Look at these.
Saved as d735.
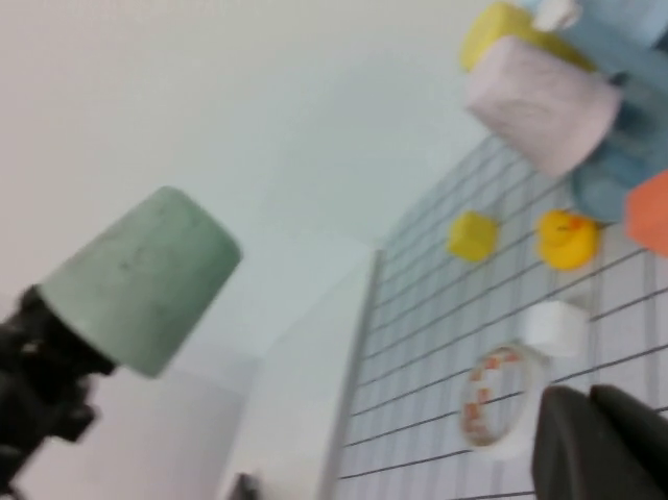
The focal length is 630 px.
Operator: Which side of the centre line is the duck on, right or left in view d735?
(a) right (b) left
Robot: (a) right
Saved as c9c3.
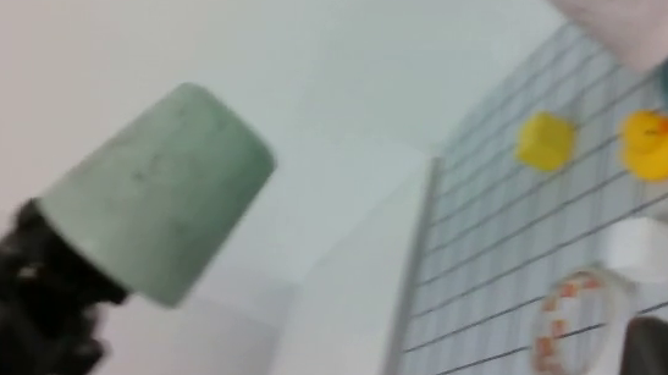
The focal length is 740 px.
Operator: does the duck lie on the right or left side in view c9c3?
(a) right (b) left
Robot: (a) right
